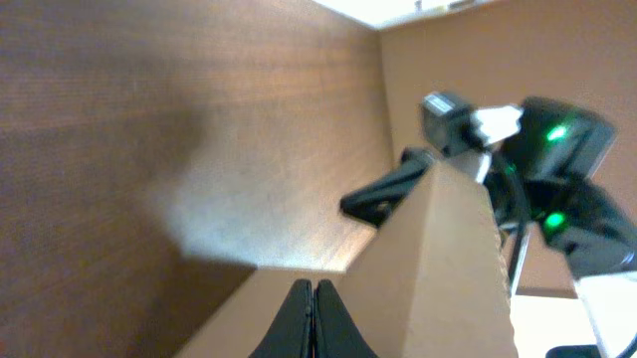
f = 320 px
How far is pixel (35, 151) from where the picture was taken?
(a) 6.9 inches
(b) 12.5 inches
a
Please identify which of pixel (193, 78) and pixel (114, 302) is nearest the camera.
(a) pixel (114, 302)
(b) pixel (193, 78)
a
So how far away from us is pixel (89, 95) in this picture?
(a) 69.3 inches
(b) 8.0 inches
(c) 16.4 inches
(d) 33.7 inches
b
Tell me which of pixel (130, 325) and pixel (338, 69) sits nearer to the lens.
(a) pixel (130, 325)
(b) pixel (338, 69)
a
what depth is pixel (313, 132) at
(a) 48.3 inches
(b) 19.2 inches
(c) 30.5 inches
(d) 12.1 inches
b
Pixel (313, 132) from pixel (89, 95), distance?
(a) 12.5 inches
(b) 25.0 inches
a
